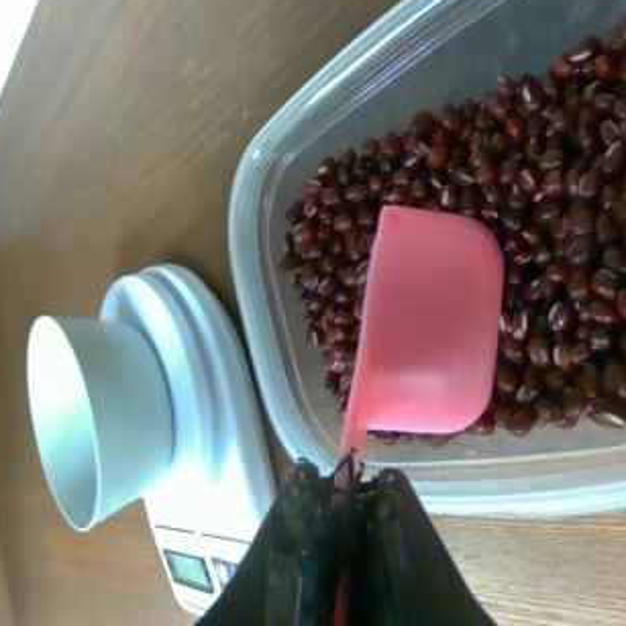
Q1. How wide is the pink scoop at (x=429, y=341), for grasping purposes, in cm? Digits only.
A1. 2.4

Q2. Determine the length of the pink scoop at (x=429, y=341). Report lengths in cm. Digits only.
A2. 3.8

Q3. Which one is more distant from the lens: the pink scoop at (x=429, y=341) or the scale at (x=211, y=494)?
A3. scale

